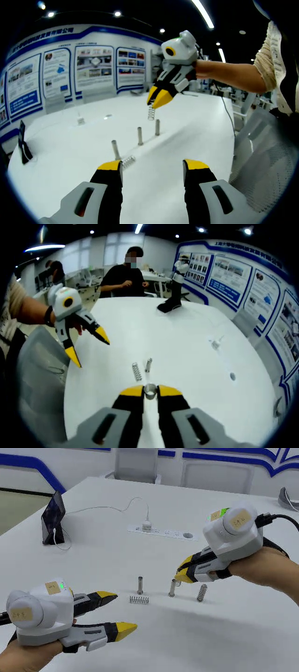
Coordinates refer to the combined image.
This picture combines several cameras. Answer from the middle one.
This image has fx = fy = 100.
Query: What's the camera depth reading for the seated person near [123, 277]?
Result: 88.4 cm.
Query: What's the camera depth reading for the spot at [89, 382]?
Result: 21.0 cm.
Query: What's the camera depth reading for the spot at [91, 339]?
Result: 31.9 cm.
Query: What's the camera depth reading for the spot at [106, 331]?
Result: 36.5 cm.
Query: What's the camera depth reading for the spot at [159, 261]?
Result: 328.4 cm.
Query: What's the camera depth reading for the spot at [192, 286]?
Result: 272.3 cm.
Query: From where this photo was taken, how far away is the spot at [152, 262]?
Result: 329.1 cm.
